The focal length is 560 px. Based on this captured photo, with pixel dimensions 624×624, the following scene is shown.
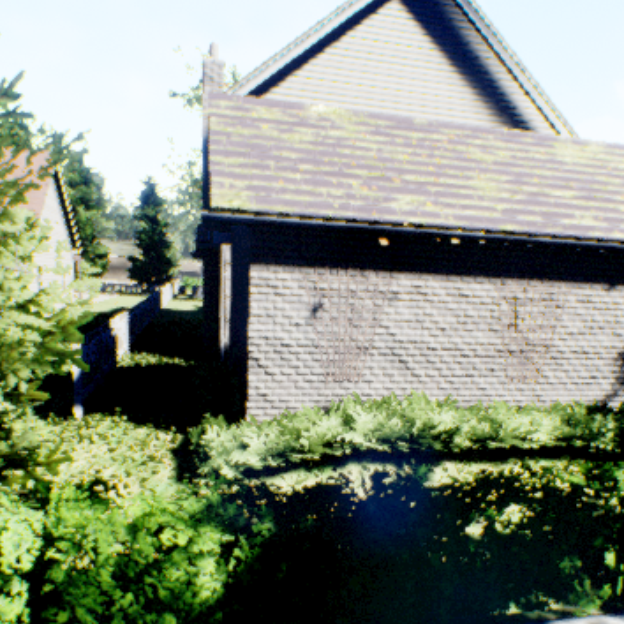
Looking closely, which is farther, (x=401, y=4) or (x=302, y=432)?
(x=401, y=4)

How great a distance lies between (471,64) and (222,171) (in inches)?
440

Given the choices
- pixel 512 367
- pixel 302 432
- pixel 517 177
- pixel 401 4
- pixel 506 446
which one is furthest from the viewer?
pixel 401 4

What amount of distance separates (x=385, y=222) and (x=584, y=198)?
14.5ft

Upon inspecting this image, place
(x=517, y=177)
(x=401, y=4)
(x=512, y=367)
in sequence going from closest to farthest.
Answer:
(x=512, y=367)
(x=517, y=177)
(x=401, y=4)

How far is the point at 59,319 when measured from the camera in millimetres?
7438

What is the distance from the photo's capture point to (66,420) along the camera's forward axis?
10504mm

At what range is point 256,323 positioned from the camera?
915cm

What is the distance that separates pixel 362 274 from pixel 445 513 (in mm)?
4701

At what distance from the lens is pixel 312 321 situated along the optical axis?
9.32 metres

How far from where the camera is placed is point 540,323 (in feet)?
33.3

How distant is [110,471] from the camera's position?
8.82 meters

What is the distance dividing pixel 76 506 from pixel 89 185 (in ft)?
204

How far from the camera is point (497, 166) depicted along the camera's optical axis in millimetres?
11291

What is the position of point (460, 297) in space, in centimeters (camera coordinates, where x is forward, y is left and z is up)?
(981, -260, 21)

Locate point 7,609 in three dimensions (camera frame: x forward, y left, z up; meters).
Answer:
(4.83, 2.73, -2.68)

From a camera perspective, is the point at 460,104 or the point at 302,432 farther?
the point at 460,104

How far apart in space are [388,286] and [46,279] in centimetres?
2352

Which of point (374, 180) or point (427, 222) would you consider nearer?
point (427, 222)

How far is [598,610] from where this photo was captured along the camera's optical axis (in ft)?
21.2

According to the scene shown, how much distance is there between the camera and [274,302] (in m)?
9.18

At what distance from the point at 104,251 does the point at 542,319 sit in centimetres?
5818

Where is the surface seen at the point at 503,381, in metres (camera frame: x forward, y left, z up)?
(10.07, -3.51, -1.30)
